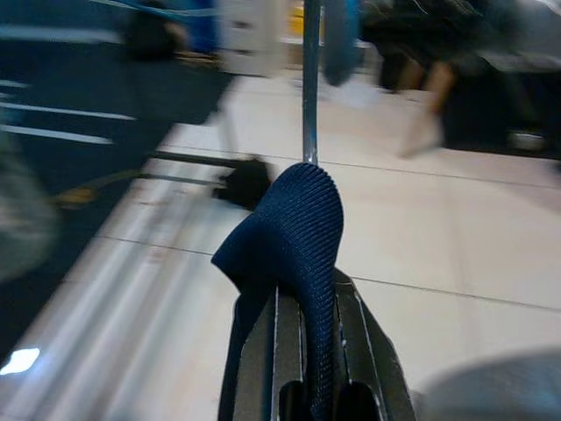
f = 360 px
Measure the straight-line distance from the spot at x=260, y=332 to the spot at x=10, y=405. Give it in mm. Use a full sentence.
The 3D distance between the spot at x=260, y=332 and the spot at x=10, y=405 comes to 1097 millimetres.
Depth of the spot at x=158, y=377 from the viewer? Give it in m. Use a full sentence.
The camera is separated from the spot at x=158, y=377 by 0.891 metres.
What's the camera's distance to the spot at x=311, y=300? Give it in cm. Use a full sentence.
The spot at x=311, y=300 lies at roughly 7.6 centimetres from the camera.
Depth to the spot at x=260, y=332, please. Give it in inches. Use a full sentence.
The spot at x=260, y=332 appears at a camera distance of 2.9 inches.
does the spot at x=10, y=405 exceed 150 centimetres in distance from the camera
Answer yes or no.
no
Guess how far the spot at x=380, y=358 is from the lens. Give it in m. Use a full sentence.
Relative to the camera, the spot at x=380, y=358 sits at a depth of 0.068 metres.
